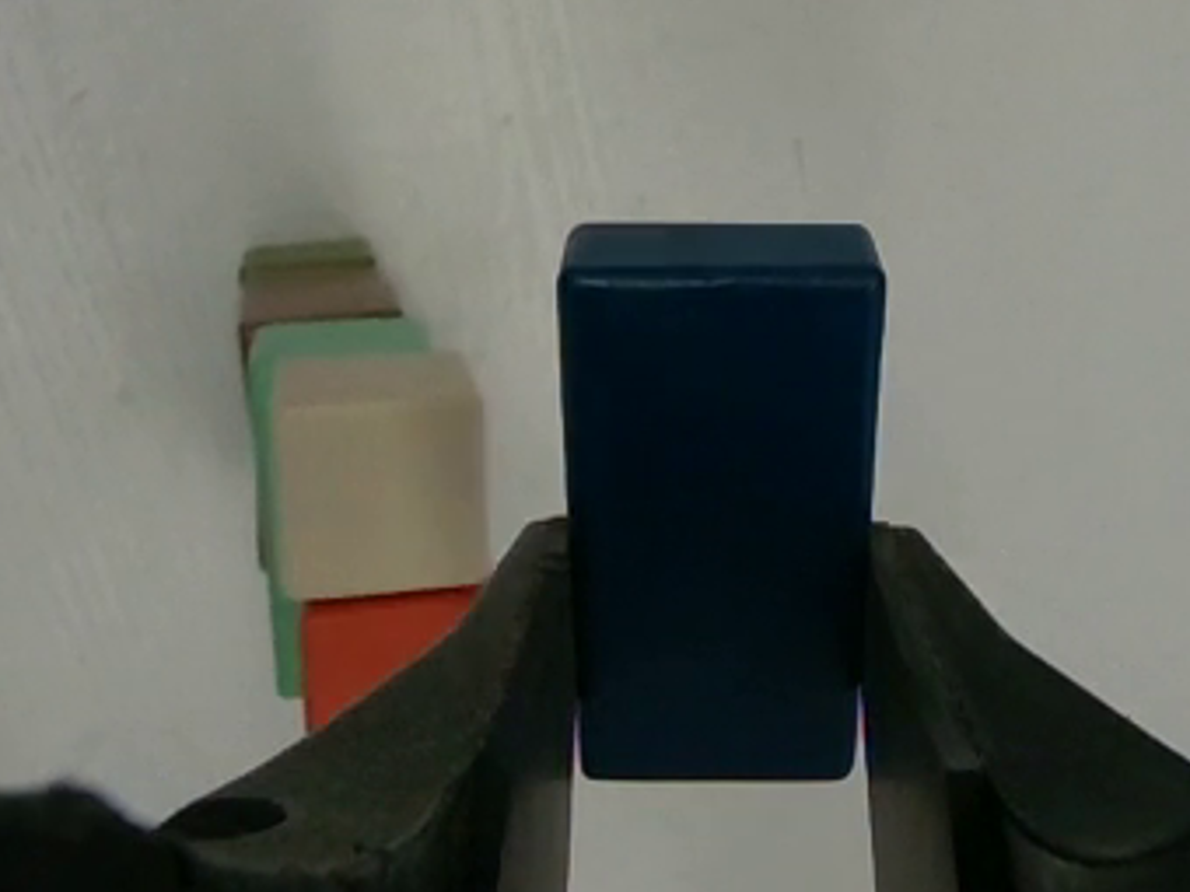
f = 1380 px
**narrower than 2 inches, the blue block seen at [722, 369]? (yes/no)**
yes

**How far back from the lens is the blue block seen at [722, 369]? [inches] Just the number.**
5.0

